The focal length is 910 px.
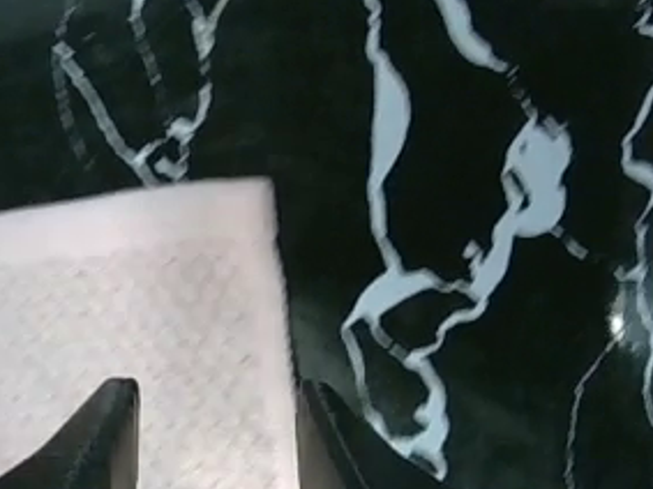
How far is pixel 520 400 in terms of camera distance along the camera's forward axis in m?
0.176

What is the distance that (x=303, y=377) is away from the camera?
0.609 ft

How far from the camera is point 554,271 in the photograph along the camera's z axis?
0.559 feet

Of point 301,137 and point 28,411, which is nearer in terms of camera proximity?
point 301,137

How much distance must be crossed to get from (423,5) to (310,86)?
2.5 cm

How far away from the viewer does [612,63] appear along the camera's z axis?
16.2 cm

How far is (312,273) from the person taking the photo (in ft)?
0.594

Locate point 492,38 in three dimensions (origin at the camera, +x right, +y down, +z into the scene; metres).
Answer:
(0.029, -0.036, 0.166)

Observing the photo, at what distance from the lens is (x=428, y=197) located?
0.173 m

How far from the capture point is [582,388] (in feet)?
0.568

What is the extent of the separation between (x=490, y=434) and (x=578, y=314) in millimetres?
29

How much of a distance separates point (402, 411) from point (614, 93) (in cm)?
7.1

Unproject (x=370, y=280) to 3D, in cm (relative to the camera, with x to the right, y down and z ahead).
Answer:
(0.8, 0.7, 17.9)

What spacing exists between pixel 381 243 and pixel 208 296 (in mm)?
38

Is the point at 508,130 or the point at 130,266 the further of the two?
the point at 130,266

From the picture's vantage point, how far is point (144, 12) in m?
0.179

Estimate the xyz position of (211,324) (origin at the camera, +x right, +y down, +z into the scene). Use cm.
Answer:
(-2.4, 1.7, 18.8)

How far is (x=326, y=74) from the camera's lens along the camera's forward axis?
0.173m

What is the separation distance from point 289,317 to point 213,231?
0.076 feet

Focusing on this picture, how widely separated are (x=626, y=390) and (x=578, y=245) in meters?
0.029
